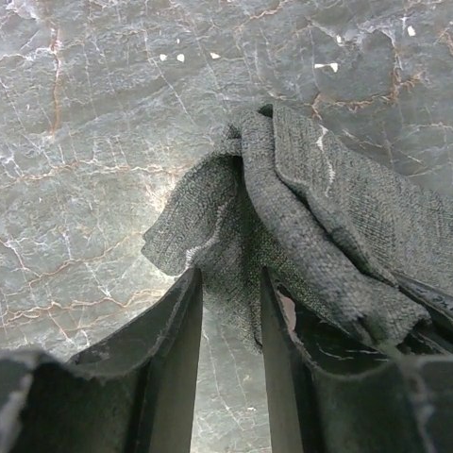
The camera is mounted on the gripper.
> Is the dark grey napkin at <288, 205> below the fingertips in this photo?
no
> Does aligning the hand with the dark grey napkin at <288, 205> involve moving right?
yes
